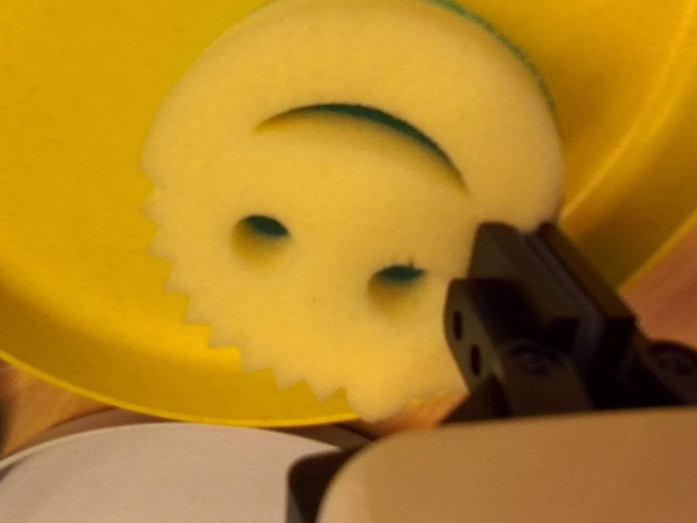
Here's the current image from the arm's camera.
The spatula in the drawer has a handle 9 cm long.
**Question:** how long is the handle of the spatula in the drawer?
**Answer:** The spatula's handle is 9 cm long.

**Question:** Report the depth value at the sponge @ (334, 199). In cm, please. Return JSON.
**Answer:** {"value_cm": 15.9}

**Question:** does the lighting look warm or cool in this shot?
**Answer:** The lighting looks warm, with a yellowish cast.

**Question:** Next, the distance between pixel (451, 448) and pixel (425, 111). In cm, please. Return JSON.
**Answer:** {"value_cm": 8.6}

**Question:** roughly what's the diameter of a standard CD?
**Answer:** A standard CD is 12 cm across.

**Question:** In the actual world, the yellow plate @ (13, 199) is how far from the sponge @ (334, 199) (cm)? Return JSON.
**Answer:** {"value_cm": 10.6}

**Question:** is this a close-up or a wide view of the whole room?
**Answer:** It's a close-up, with no view of the wider room.

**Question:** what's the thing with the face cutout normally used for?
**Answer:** It looks like a sponge, normally used for scrubbing and washing dishes.

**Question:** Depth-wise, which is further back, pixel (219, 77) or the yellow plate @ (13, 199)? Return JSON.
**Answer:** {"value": "yellow plate @ (13, 199)"}

